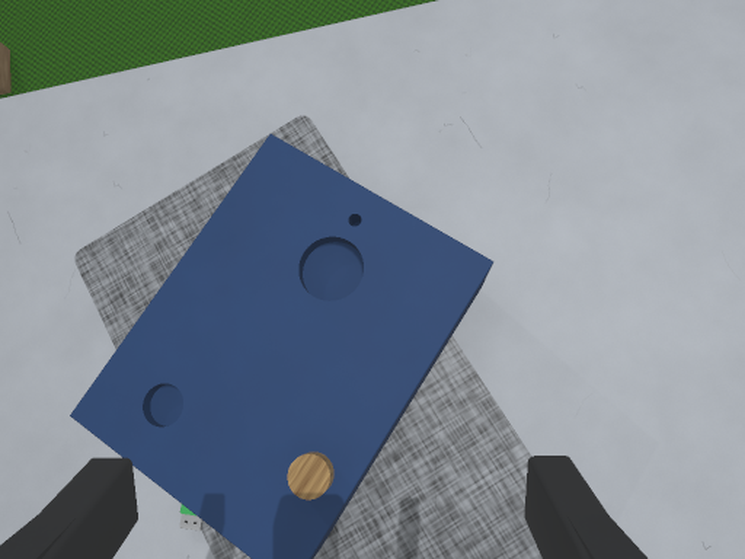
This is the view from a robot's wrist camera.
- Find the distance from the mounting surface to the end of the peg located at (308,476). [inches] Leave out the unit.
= 0.4
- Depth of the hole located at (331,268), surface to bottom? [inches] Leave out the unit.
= 0.4
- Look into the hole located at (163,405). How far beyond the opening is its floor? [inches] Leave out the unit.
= 0.3
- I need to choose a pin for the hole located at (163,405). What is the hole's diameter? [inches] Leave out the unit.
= 0.9
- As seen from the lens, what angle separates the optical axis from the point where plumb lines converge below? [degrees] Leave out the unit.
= 14
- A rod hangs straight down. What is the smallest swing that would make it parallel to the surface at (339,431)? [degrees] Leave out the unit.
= 90
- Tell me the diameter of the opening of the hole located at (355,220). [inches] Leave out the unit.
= 0.3
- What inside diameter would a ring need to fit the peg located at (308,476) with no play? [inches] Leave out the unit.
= 0.8
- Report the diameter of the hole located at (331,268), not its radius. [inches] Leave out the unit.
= 1.5
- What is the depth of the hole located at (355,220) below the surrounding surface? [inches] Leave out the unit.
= 0.6
